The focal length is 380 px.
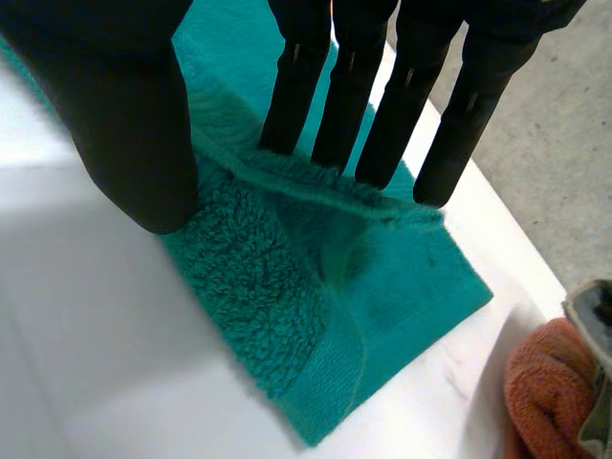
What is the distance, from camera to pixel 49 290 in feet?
0.318

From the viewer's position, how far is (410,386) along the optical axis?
0.168 m

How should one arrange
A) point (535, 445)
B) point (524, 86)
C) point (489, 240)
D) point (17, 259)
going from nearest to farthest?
point (17, 259) → point (535, 445) → point (489, 240) → point (524, 86)

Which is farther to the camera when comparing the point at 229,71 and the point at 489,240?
the point at 489,240

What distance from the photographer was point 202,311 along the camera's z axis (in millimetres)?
123

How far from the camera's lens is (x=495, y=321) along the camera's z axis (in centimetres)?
26.9

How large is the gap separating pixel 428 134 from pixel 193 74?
0.317 meters

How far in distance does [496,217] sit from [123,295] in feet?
1.428

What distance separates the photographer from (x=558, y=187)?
1.558ft

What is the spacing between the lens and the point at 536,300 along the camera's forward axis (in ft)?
1.209

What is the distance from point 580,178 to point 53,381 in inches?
21.84

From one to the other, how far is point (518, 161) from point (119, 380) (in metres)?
0.534

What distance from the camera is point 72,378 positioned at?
0.092 meters

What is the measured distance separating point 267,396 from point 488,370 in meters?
0.161

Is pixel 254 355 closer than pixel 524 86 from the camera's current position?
Yes

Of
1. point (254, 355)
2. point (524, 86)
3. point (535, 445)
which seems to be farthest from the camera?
point (524, 86)

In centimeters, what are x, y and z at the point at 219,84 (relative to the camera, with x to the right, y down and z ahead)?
(-4.1, -7.0, 18.6)

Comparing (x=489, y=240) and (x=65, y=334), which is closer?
(x=65, y=334)

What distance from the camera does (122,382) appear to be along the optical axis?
0.098 m

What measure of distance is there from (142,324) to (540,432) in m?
0.182

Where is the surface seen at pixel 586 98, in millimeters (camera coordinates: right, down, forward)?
(336, -152, 441)

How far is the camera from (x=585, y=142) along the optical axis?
450 millimetres

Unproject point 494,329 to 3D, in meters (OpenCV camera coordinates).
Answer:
(0.134, 0.072, 0.261)
